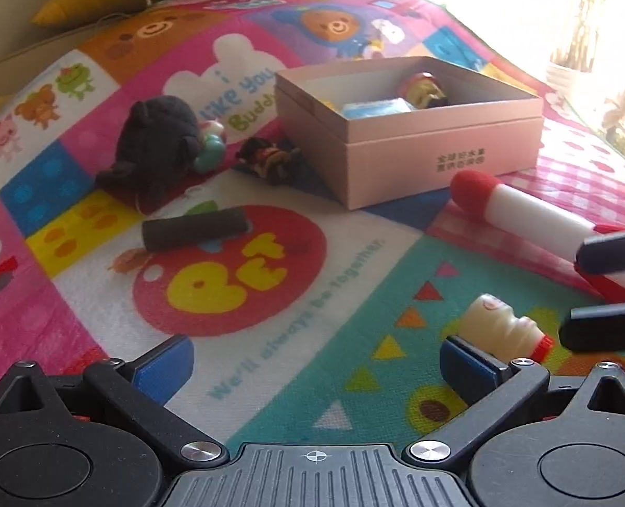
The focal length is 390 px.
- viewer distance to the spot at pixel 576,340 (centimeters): 12.4
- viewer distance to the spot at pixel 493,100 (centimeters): 34.5
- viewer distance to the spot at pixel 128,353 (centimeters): 19.0
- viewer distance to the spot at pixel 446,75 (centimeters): 40.3
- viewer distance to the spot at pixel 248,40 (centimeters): 44.4
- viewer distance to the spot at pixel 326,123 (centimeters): 27.8
